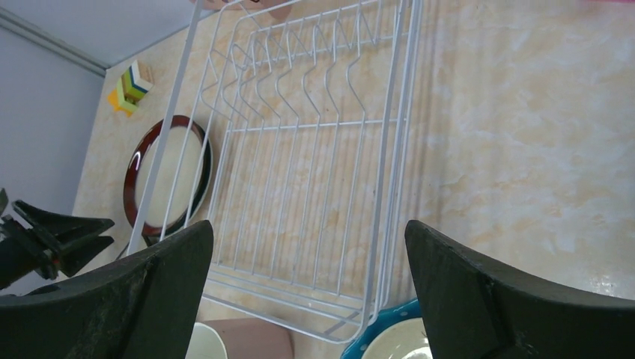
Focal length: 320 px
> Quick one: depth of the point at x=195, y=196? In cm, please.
approx. 50.2 cm
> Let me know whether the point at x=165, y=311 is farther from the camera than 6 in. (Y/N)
N
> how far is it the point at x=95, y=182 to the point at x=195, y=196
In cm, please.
approx. 36.6 cm
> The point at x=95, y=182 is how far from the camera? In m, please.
approx. 0.709 m
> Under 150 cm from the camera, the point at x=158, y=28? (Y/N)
Y
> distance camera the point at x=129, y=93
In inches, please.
approx. 26.7 in
